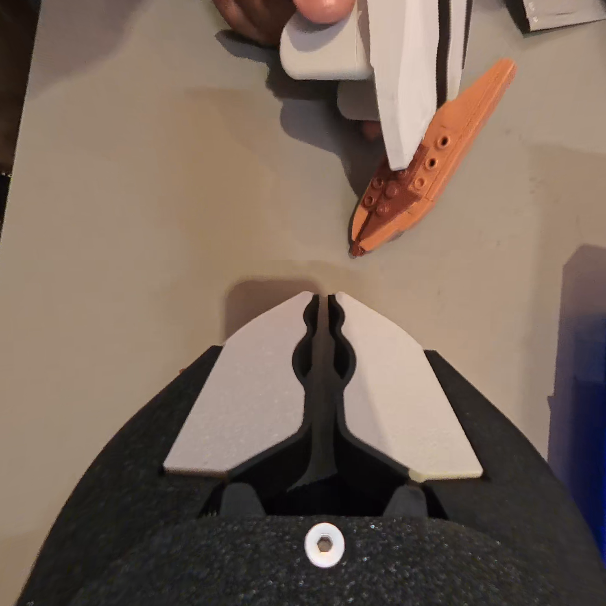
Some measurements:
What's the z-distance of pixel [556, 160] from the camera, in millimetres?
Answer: Pixel [556, 160] sits about 171 millimetres away.
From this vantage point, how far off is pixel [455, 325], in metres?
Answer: It's 0.153 metres away.
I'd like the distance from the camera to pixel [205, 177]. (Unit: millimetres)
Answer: 179 millimetres or so.
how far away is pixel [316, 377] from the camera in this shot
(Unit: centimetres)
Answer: Depth: 15.1 centimetres.
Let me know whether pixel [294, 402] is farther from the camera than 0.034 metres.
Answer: yes
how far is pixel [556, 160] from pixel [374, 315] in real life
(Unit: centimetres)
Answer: About 15.3 centimetres, straight-line.
